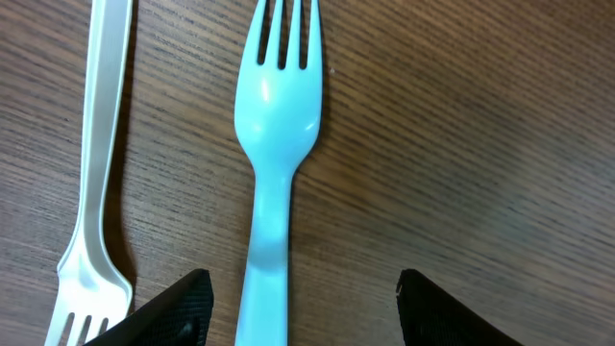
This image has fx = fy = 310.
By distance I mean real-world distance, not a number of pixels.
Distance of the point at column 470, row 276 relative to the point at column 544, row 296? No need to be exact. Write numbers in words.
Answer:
four centimetres
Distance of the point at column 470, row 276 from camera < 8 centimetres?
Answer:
no
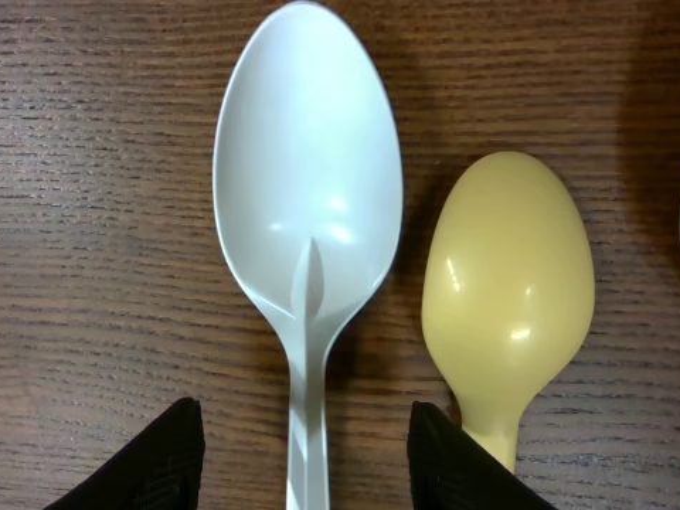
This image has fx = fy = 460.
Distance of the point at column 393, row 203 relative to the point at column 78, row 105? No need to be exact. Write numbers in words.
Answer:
seven centimetres
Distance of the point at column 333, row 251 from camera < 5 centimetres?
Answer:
no
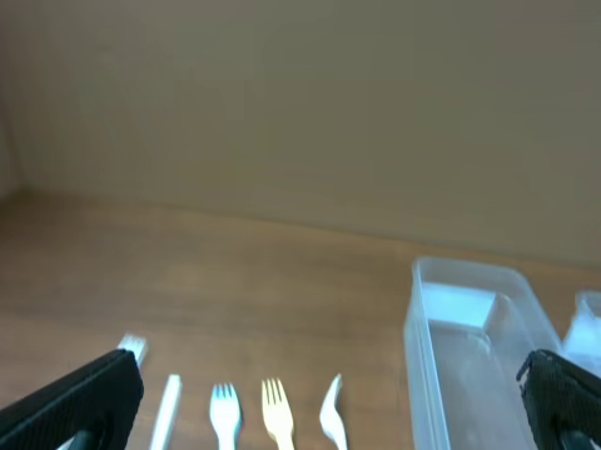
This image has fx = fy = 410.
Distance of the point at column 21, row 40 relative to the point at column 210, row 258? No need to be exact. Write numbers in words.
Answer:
forty-one centimetres
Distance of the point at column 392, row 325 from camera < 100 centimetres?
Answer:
yes
